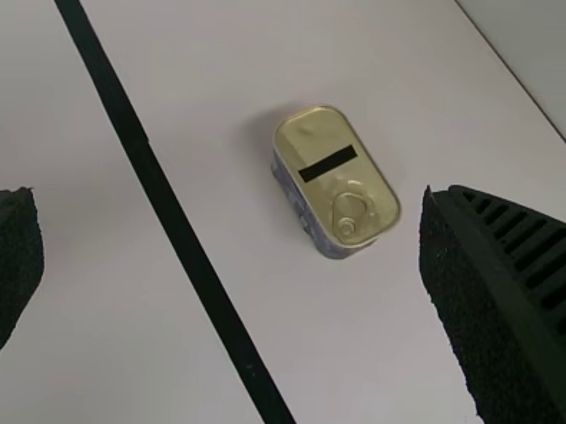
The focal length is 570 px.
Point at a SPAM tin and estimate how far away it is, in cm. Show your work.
Pixel: (318, 133)
Opposite edges: (290, 116), (370, 243)
Span in the image = √((370 − 290)² + (243 − 116)²) = 150 px
Physical span ≈ 10.3 cm
Depth = focal length × physical span ÷ span in the image = 570 × 10.3 ÷ 150 = 39.1 cm
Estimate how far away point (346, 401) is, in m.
0.367
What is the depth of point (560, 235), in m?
0.092
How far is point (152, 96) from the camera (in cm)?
44.2
